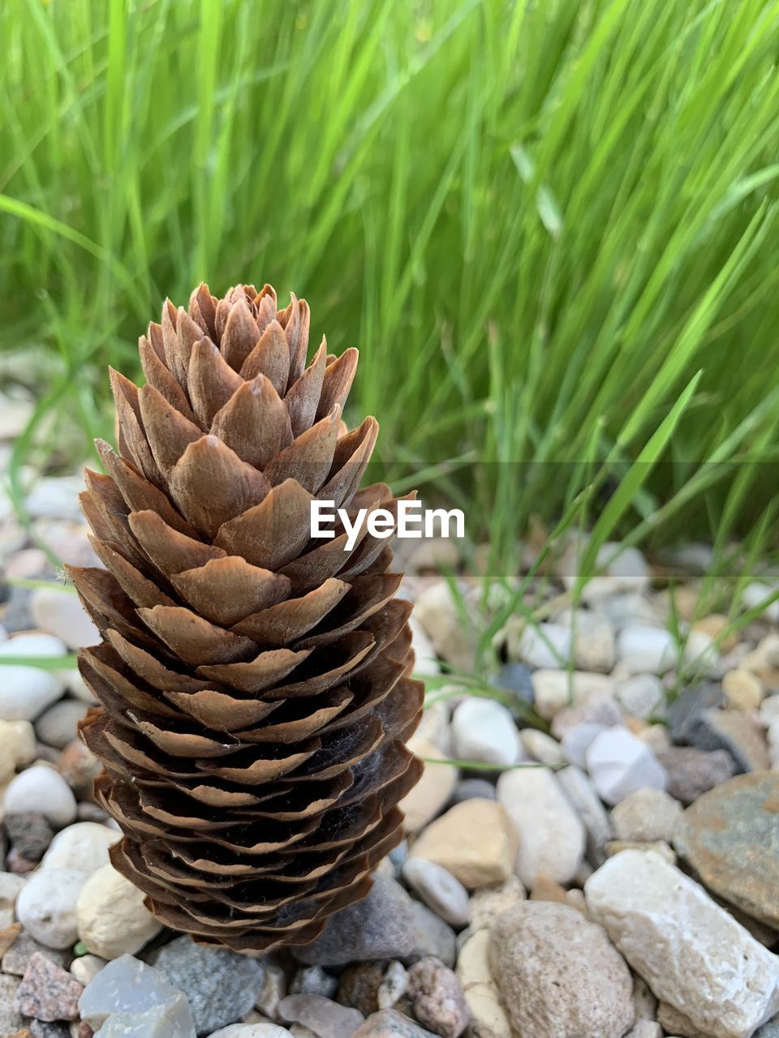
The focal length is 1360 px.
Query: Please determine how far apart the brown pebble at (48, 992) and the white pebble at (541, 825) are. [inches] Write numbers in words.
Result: four inches
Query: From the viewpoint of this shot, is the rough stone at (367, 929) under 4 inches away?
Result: no
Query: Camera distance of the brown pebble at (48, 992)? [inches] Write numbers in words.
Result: eight inches
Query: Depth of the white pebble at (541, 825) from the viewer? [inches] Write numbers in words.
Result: ten inches
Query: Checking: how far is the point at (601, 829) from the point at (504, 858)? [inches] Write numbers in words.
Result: one inch
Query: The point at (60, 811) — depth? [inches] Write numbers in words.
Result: nine inches
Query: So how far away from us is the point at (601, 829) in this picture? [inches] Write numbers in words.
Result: ten inches
